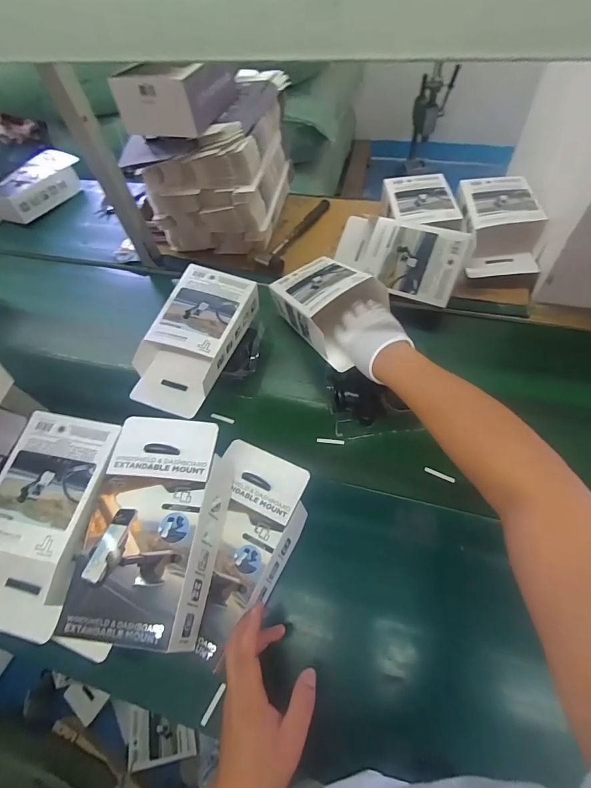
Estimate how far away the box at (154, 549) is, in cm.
46.0
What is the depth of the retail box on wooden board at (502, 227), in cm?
78.6
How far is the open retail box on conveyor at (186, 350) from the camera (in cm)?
64.4
